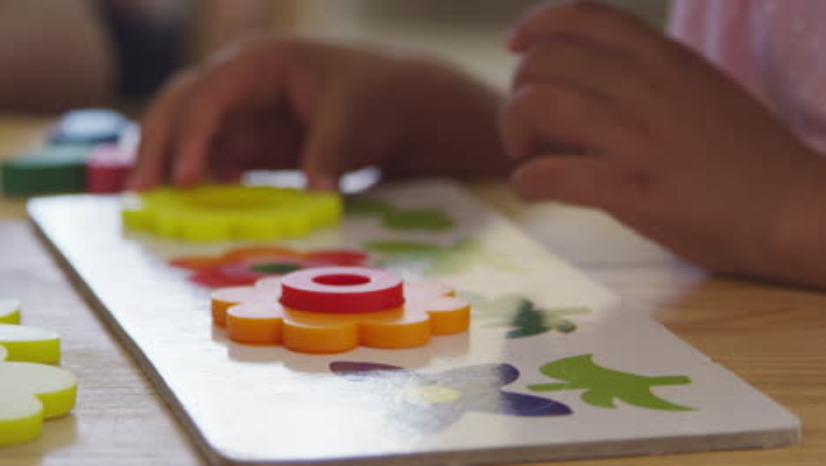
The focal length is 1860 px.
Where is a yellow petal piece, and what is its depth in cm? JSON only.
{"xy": [230, 212], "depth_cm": 62.1}
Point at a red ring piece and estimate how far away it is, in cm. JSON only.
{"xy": [341, 290], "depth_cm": 47.6}
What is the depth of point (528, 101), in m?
0.592
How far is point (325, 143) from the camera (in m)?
0.699
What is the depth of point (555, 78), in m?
0.592
